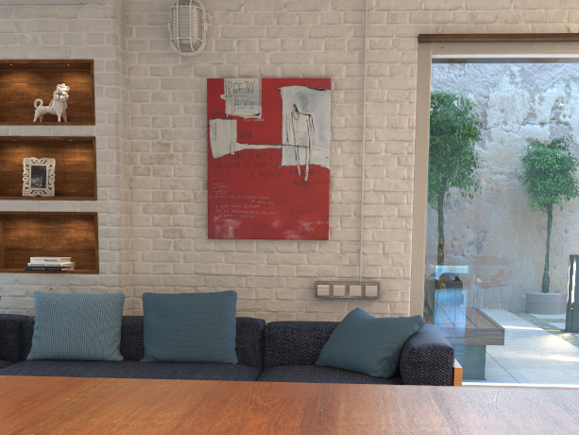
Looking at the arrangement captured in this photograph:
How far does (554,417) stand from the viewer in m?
0.97

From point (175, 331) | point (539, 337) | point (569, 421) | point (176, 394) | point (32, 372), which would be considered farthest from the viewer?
point (539, 337)

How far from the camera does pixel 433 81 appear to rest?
518 centimetres

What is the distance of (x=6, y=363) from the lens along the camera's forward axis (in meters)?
4.70

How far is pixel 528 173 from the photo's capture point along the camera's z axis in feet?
16.8

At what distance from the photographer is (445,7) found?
16.7 feet

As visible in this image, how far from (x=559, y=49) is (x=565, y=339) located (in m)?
1.72

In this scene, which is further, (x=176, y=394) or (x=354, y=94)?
(x=354, y=94)

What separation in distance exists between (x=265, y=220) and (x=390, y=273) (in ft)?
2.72

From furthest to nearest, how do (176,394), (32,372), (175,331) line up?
1. (175,331)
2. (32,372)
3. (176,394)

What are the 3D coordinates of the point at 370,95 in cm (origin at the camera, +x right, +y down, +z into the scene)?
(49, -71, 511)

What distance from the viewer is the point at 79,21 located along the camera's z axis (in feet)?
16.7

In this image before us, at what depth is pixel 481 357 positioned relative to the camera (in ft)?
16.7

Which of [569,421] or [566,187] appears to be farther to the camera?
[566,187]

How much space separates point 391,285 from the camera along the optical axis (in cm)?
507

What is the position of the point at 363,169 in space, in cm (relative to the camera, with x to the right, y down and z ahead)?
(44, -28, 508)

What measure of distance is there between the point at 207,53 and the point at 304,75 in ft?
1.97

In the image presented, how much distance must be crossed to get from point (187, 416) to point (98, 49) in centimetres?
441

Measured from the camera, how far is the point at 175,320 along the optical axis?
15.0 ft

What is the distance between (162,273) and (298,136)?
3.89 ft

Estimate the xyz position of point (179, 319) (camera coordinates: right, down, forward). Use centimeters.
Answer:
(-61, 56, 457)

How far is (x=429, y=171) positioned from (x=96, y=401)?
169 inches

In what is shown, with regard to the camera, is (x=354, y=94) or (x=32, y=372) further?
(x=354, y=94)
